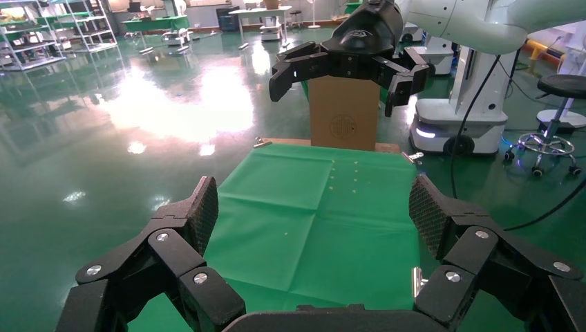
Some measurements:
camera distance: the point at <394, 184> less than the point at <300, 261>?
no
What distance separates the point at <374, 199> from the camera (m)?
0.851 m
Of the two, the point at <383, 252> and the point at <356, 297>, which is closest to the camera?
the point at <356, 297>
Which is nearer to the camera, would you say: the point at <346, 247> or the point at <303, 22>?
the point at <346, 247>
